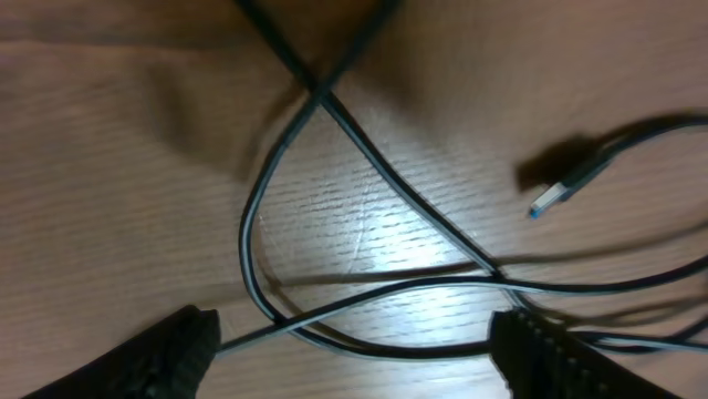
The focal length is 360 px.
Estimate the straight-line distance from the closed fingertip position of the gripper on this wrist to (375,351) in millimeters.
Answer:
90

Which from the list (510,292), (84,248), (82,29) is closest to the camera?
(82,29)

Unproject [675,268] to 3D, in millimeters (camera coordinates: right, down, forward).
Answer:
(148, 32, 165)

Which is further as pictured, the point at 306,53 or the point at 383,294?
the point at 383,294

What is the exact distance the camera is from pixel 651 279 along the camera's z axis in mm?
166

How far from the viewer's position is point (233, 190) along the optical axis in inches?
5.40

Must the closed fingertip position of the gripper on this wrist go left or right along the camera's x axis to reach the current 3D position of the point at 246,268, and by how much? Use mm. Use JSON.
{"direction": "left", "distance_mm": 44}

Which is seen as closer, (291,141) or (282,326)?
(291,141)

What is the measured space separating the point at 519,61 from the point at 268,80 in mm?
87

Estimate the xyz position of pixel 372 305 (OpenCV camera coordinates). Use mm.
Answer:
(7, 48, 163)

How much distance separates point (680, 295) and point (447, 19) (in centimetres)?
17.3

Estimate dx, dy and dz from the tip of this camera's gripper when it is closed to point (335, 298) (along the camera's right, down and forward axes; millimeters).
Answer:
(-8, 10, 65)

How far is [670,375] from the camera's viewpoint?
195 mm

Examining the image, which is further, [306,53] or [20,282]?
[20,282]

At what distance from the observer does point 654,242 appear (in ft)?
0.520

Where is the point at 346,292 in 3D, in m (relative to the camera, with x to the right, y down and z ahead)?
(-0.004, 0.041, 0.159)

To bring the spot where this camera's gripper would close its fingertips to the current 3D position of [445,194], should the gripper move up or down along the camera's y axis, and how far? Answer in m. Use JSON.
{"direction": "up", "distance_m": 0.036}

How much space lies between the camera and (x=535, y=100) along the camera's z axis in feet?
0.426

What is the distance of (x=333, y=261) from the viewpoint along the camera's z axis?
0.153 m

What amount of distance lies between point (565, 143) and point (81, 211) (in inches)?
7.41

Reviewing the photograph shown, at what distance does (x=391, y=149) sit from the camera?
0.134 m

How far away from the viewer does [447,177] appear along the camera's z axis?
0.140 meters

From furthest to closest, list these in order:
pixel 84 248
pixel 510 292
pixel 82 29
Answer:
pixel 510 292 → pixel 84 248 → pixel 82 29

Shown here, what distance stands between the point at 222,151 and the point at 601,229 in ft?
0.523

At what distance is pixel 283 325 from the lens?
0.161 m

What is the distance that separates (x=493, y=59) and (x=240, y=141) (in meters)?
0.094

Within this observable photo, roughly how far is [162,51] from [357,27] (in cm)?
6.4
